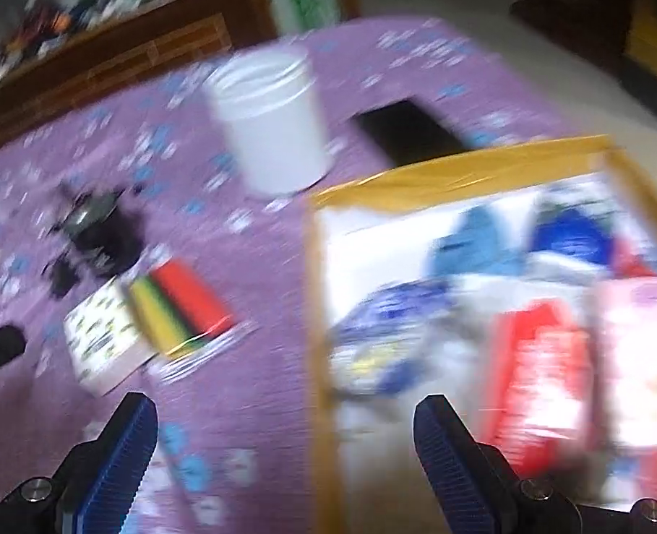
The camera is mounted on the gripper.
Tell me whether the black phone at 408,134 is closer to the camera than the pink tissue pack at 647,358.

no

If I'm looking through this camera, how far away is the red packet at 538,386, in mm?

151 millimetres or so.

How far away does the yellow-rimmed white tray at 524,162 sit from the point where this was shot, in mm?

Approximately 287 millimetres.

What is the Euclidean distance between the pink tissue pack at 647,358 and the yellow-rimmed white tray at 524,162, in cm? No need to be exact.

17 centimetres

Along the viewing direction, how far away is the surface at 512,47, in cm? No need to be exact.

Depth: 221 centimetres.

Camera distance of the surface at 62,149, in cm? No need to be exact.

Its depth is about 56 centimetres.

